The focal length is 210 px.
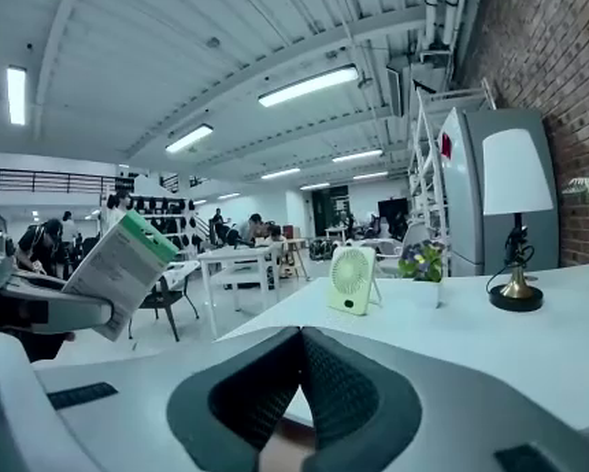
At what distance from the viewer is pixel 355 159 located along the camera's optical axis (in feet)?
13.030

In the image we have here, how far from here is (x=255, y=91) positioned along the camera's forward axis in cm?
251.9

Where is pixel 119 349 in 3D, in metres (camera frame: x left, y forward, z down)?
(1.650, 1.497, 1.085)

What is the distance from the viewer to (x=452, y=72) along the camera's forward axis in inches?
58.04

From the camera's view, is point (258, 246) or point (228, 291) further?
point (228, 291)

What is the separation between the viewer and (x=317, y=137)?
398.4 cm

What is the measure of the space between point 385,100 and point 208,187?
440.6cm

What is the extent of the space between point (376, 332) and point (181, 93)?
3372mm

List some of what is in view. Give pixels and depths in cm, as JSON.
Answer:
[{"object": "box", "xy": [125, 269], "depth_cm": 17.5}]

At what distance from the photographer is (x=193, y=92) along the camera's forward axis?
2.352 m

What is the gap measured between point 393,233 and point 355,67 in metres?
2.989

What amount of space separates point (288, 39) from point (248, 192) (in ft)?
10.740

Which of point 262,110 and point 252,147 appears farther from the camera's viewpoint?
point 252,147

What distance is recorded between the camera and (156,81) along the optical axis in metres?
1.958

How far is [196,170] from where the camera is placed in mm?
4572

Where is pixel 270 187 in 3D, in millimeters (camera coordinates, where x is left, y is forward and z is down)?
(519, 4373, -1048)

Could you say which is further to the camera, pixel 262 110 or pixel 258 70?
pixel 262 110

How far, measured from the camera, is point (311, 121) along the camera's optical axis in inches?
140.16
